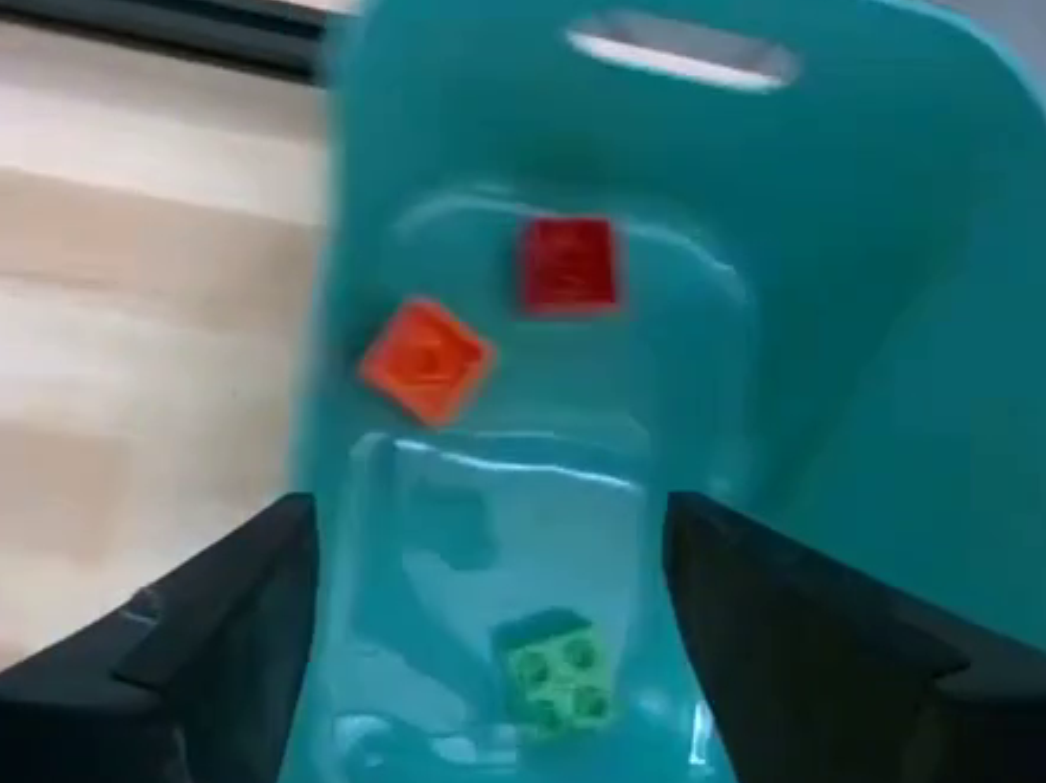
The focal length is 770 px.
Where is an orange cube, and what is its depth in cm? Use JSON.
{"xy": [427, 356], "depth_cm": 26.8}
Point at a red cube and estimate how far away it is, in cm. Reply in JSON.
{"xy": [566, 263], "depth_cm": 27.2}
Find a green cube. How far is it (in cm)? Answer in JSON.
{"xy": [547, 668], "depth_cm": 27.3}
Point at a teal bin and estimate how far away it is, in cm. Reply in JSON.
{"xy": [914, 337], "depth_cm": 22.9}
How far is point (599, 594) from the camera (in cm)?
28.3
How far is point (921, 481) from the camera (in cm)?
21.9
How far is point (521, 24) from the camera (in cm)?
20.2
